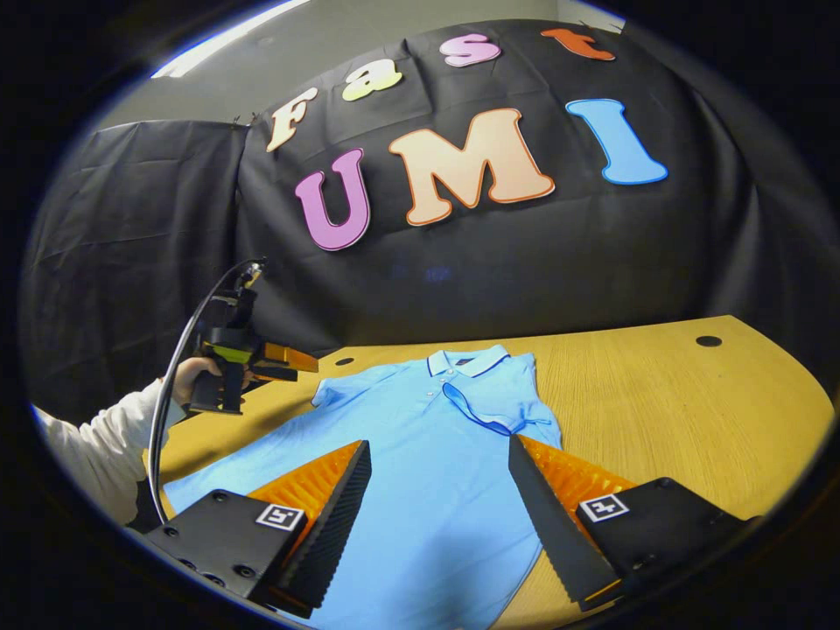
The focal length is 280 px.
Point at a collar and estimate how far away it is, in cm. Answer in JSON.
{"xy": [493, 355], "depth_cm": 53.5}
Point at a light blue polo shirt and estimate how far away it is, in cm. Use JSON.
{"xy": [446, 447], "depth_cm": 29.6}
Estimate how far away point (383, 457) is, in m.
0.293
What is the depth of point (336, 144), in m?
0.640
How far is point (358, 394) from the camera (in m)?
0.473
